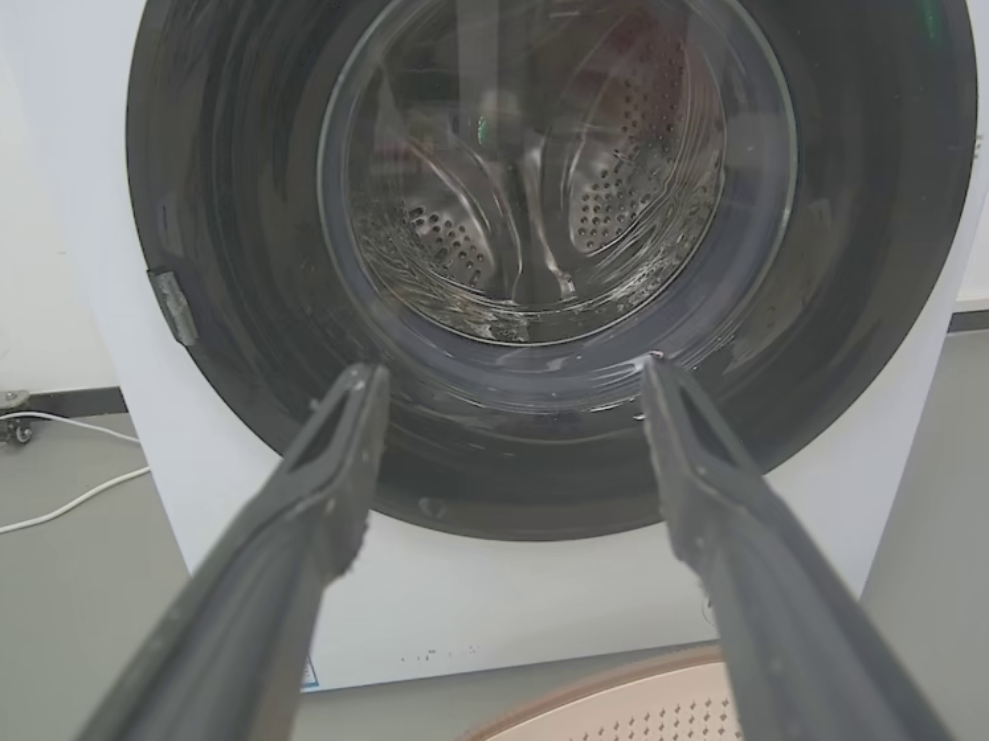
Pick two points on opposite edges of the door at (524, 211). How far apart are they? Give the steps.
Real span ≈ 49.3 cm
Edges: (134, 211), (960, 211)
Span in pixels = 960 - 134 = 826 px
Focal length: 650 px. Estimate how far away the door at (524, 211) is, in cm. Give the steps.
Distance from the camera = focal length × real span / span in pixels = 650 × 49.3 / 826 = 38.8 cm
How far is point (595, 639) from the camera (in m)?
0.622
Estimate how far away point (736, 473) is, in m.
0.073
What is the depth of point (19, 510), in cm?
90.6
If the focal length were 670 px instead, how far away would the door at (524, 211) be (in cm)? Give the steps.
Distance from the camera = focal length × real span / span in pixels = 670 × 49.3 / 826 = 40.0 cm
